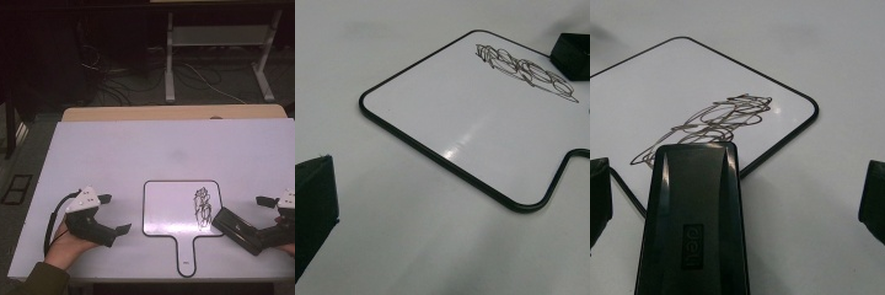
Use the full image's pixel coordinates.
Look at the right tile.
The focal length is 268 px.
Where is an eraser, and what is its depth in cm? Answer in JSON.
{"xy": [693, 215], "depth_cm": 13.3}
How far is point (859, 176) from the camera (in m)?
0.172
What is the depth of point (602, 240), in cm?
16.4
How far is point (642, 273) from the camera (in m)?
0.118
